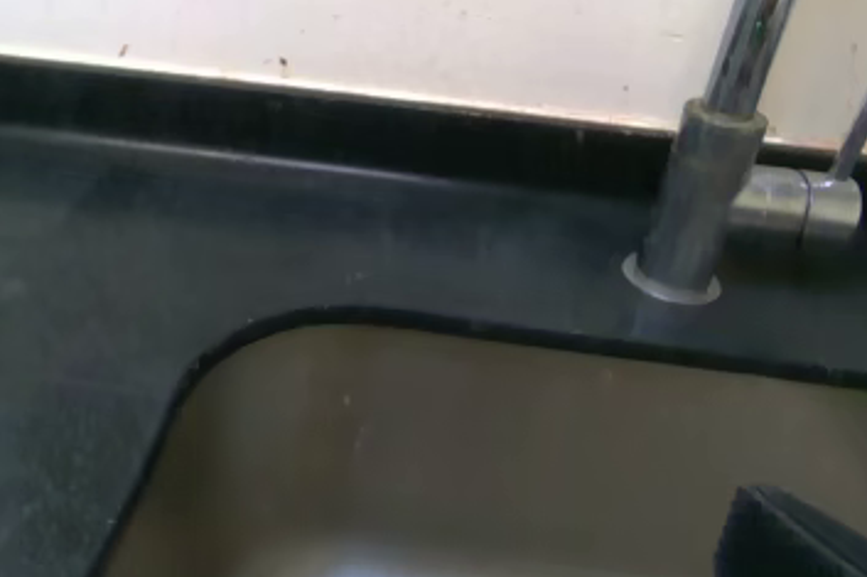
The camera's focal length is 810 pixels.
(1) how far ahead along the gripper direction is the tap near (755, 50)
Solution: 0.282 m
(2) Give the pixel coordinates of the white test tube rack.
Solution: This photo doesn't show any white test tube rack.
